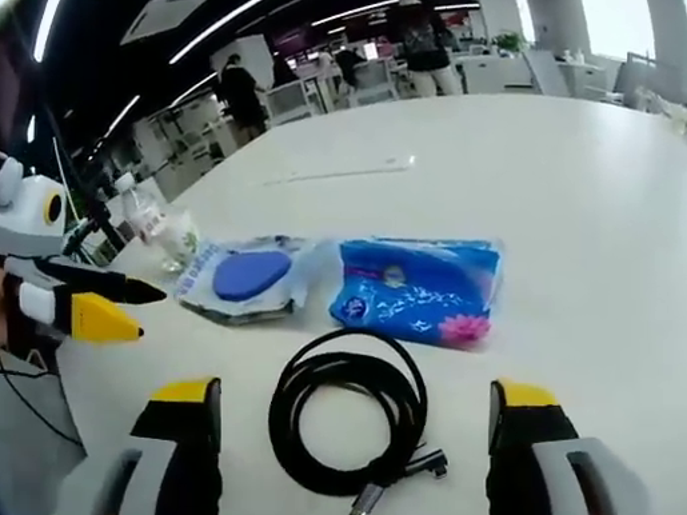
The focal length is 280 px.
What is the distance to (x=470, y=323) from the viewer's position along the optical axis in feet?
0.592

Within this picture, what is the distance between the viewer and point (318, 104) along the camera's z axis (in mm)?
3246

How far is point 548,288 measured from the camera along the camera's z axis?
18.7 centimetres

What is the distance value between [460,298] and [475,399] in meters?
0.080

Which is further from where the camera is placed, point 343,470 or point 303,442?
point 303,442

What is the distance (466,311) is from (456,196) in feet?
0.600

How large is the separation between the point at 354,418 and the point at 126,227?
2.231 metres

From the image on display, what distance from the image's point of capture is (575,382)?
126mm

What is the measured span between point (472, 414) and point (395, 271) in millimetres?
130

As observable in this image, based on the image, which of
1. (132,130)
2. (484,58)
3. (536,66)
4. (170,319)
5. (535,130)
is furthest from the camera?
(132,130)

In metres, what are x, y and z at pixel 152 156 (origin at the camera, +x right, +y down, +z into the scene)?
(-3.862, -2.032, 4.474)

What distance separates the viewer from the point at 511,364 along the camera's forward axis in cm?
15.7

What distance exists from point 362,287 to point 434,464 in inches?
6.05

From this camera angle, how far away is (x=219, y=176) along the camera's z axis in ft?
2.528

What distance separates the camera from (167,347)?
0.271 metres

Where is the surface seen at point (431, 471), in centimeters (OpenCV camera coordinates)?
(4.8, 12.0, 11.8)

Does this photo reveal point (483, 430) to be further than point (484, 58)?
No

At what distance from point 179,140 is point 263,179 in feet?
18.261

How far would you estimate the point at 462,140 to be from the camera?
0.457 metres

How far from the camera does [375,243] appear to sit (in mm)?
236

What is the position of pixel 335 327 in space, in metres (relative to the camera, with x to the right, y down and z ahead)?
(-0.007, 0.059, 0.231)

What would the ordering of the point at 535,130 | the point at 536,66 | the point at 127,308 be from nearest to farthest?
the point at 127,308 → the point at 535,130 → the point at 536,66

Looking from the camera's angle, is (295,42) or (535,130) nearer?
(535,130)
